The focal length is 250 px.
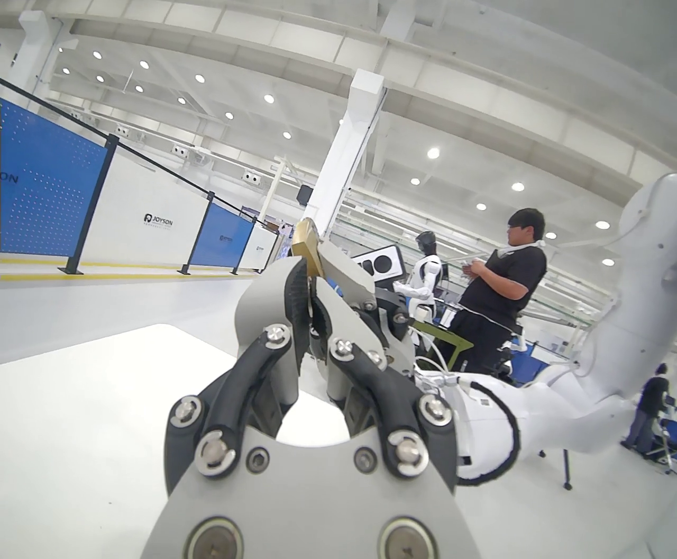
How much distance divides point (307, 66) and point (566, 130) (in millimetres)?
6628

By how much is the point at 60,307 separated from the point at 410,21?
28.593 ft

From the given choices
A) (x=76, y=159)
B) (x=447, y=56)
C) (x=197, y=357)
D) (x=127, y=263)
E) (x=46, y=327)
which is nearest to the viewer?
(x=197, y=357)

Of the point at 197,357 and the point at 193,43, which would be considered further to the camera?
the point at 193,43

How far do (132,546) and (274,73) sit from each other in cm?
872.4

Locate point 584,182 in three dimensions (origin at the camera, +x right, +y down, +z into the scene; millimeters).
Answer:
(6888, -2615, 6085)

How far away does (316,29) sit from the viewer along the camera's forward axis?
5.921 metres

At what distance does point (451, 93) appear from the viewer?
5.810 m

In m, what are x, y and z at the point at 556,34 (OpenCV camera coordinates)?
(5.283, -5.546, 4.854)

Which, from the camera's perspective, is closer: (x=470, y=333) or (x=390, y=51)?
(x=470, y=333)

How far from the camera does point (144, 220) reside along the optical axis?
97.73 inches

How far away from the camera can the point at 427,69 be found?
5826 mm

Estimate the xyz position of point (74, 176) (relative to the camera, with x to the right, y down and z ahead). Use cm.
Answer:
(-178.5, -77.1, 171.3)

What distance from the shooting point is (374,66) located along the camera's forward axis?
588.9cm

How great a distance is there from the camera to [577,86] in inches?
210.94

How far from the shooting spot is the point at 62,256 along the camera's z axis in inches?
74.36

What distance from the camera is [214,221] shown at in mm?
3570

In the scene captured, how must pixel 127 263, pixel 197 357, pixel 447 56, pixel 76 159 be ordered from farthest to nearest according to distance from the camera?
pixel 447 56 → pixel 127 263 → pixel 76 159 → pixel 197 357

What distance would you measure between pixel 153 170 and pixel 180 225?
2.509 feet

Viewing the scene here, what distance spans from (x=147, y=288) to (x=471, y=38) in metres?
8.695

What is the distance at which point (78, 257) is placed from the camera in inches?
77.78

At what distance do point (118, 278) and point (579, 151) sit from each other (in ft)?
30.129

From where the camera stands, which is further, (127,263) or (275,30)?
(275,30)
